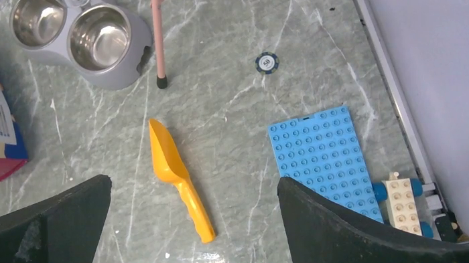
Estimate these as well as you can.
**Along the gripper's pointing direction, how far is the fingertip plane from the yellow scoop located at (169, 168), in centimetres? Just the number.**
19.1

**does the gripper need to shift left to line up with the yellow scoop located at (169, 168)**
yes

